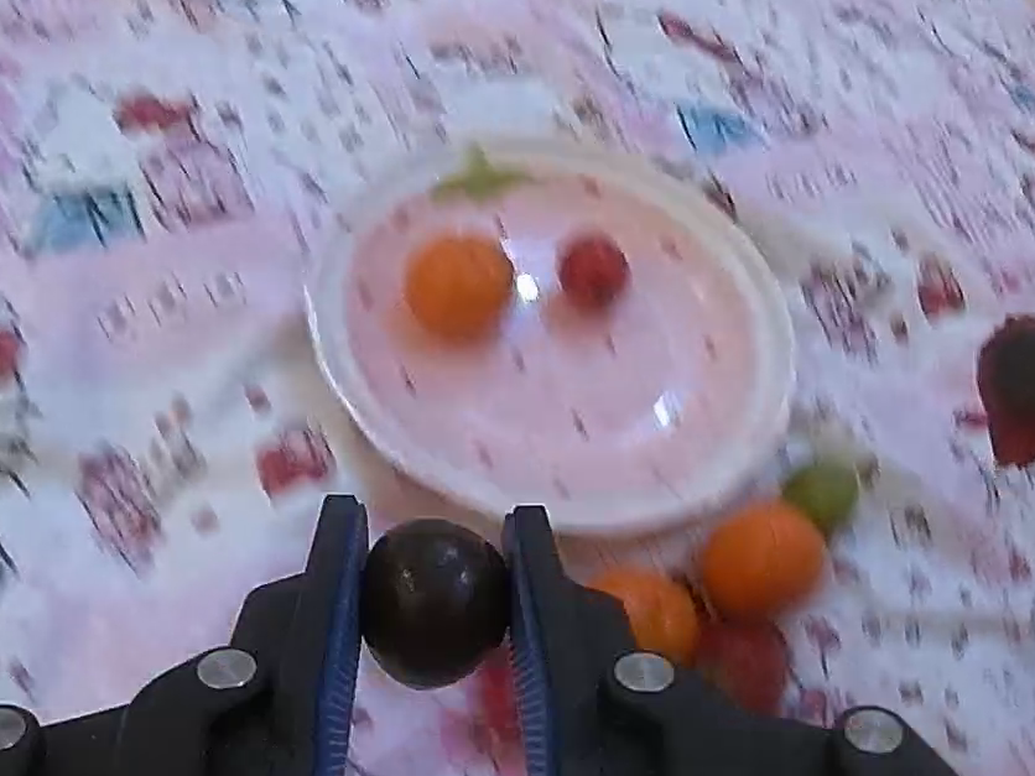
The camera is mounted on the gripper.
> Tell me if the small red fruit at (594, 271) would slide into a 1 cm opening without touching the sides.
No.
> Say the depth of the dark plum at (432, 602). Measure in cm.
10.2 cm.
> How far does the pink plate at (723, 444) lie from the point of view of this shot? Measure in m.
0.270 m.
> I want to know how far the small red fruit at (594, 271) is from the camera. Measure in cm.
30.7 cm.
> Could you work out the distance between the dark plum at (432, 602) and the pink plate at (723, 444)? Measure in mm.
201 mm.
